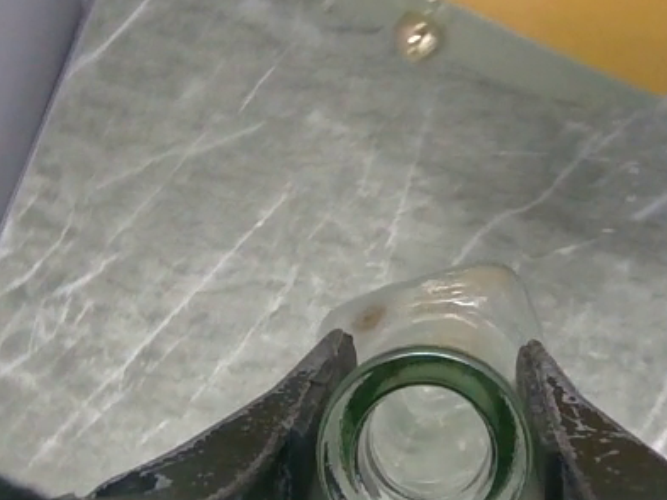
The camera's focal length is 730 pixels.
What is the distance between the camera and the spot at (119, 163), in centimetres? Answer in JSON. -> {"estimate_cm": 41.4}
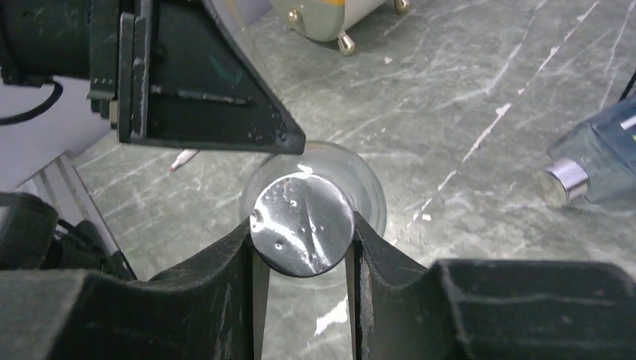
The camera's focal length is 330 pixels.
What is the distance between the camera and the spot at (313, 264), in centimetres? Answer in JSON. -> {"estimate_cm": 9.8}
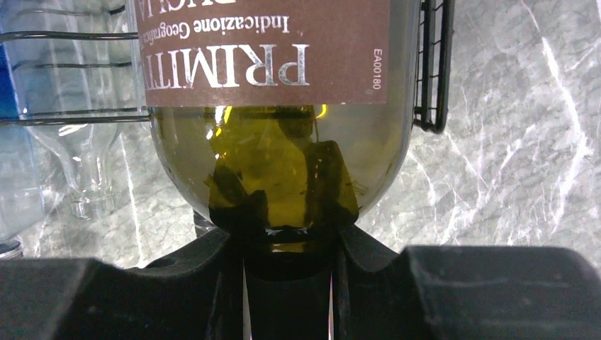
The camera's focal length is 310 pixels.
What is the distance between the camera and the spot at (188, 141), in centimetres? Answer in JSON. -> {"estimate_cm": 8.3}
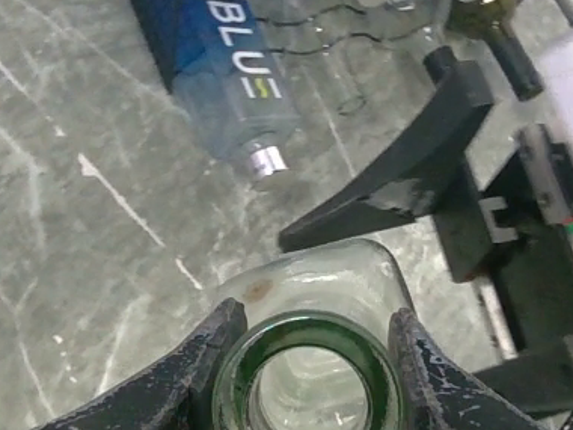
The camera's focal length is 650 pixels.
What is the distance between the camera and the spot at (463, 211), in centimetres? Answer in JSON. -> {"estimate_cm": 28.4}
